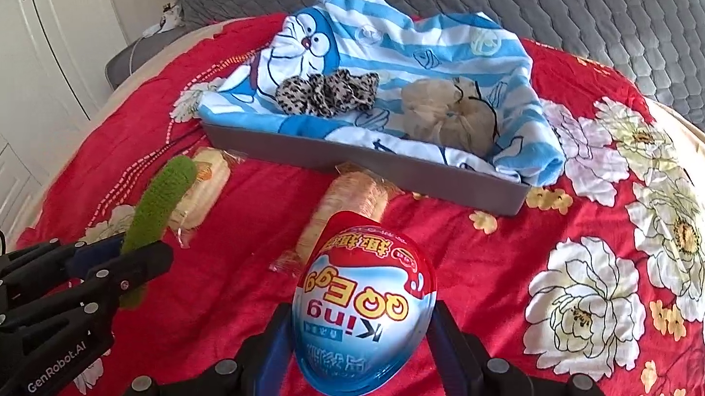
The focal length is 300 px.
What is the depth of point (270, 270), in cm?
19.9
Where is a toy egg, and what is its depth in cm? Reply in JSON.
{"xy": [364, 300], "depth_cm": 9.0}
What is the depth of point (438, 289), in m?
0.18
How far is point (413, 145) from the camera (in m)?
0.21
